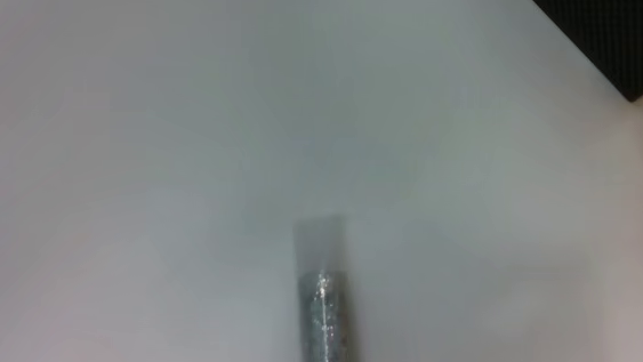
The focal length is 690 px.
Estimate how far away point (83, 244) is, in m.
0.210
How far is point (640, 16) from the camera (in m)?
0.186
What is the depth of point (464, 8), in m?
0.229
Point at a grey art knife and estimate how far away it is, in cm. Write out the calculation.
Position in the image: (326, 326)
Edge pixels: (301, 318), (347, 315)
Size in the image = √((347 - 301)² + (318 - 315)²) = 46 px
Physical size ≈ 1.4 cm
Distance = focal length · physical size / size in the image = 690 · 1.4 / 46 = 21.0 cm
